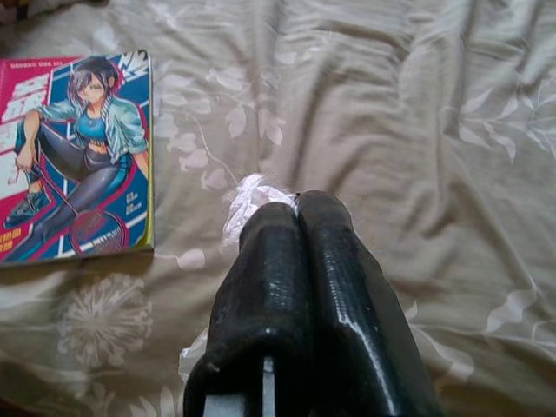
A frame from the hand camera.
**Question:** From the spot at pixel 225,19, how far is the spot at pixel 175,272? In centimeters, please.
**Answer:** About 28.8 cm.

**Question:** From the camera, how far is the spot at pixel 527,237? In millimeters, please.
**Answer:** That's 336 mm.

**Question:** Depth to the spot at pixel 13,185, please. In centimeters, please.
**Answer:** I'd say 30.9 cm.

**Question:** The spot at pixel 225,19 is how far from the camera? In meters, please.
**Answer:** Estimated at 0.394 m.

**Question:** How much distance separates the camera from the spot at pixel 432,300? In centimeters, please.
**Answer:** Maybe 31.6 cm.

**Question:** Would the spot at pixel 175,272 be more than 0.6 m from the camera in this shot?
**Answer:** no

